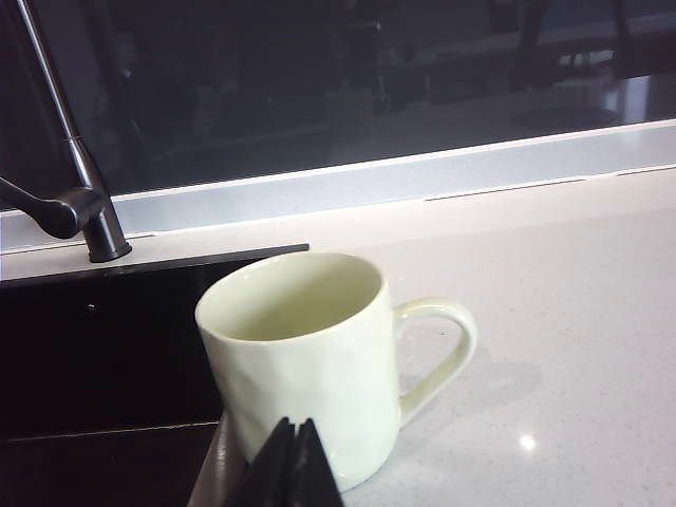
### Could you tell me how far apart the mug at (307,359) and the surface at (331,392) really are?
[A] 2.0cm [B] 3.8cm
[A] 2.0cm

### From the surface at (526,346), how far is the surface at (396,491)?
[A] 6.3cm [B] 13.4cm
[B] 13.4cm

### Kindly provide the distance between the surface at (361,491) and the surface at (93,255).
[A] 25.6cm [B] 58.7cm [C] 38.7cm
[B] 58.7cm

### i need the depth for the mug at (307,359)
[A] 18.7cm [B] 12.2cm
[A] 18.7cm

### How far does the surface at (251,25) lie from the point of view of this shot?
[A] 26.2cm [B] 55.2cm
[B] 55.2cm

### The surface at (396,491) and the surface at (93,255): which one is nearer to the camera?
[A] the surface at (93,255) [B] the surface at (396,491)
[B] the surface at (396,491)

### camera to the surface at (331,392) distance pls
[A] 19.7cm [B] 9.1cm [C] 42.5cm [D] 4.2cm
[A] 19.7cm

